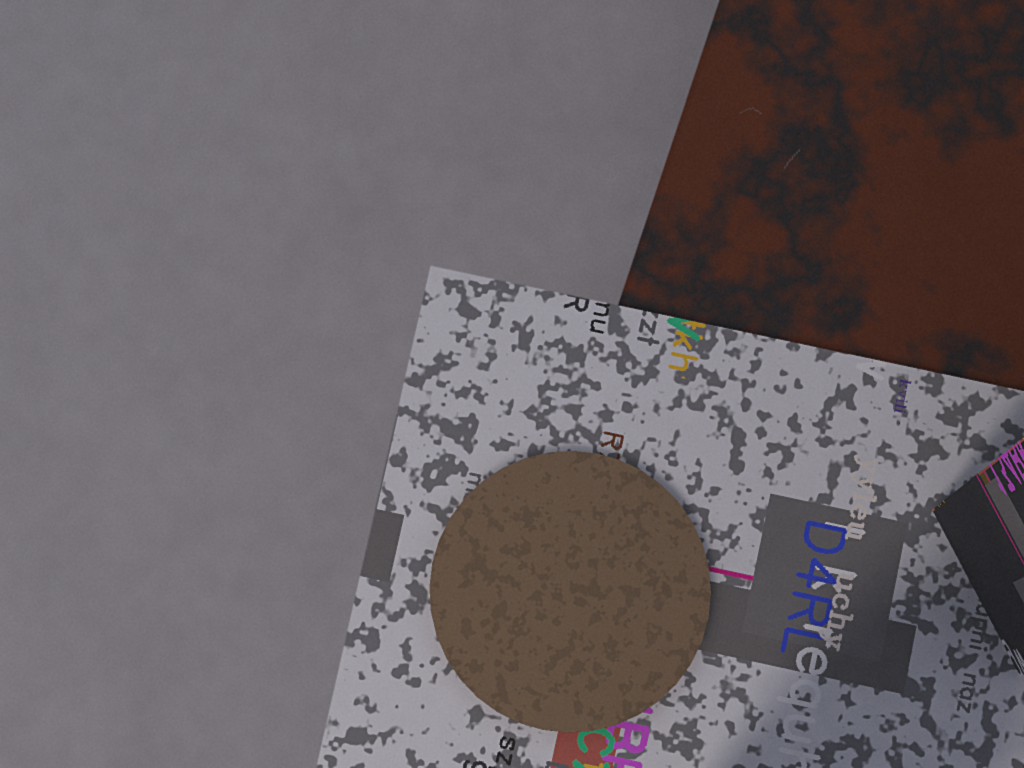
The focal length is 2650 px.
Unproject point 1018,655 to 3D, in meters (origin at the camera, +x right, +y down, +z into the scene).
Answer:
(0.154, 0.083, 0.805)

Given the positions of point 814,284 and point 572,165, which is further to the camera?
point 572,165

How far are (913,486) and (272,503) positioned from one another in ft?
2.460

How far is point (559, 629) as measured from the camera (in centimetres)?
82.0

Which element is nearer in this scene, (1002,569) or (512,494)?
(1002,569)

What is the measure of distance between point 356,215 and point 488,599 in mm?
757

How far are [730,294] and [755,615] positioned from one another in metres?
0.102

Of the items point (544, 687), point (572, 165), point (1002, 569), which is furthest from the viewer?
point (572, 165)

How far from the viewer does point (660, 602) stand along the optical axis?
821 millimetres

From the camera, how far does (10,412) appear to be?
5.056ft

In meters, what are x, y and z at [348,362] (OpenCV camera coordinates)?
(-0.095, -0.013, 1.543)

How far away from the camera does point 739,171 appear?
0.849 meters

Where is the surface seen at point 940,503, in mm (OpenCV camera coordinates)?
(131, 36, 809)

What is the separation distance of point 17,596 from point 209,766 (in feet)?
0.487

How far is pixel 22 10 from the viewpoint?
1579 millimetres

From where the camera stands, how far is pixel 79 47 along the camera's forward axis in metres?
1.575

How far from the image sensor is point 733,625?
824mm

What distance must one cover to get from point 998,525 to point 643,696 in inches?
5.24

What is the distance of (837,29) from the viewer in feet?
2.808

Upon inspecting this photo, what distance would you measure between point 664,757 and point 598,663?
35 millimetres

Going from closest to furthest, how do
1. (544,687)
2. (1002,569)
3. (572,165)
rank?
(1002,569)
(544,687)
(572,165)

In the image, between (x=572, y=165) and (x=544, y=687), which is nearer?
(x=544, y=687)

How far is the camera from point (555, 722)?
81.6 centimetres
